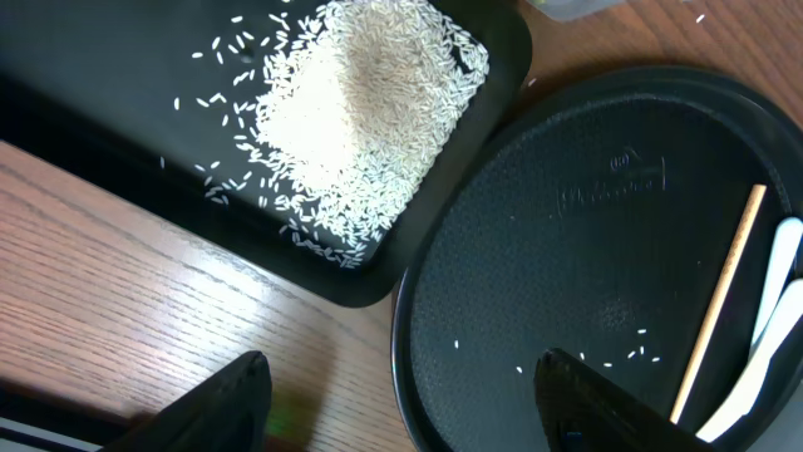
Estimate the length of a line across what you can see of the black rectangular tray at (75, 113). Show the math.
Real size ≈ 22.6 cm
Edge pixels: (31, 153), (476, 153)
Apparent size = 476 - 31 = 445 px
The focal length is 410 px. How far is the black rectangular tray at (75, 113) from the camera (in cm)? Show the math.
Depth = focal length * real size / apparent size = 410 * 22.6 / 445 = 20.8 cm
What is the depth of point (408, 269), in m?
0.243
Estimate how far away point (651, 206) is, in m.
0.299
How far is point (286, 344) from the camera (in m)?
0.276
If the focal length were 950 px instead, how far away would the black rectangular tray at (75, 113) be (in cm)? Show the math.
Depth = focal length * real size / apparent size = 950 * 22.6 / 445 = 48.2 cm
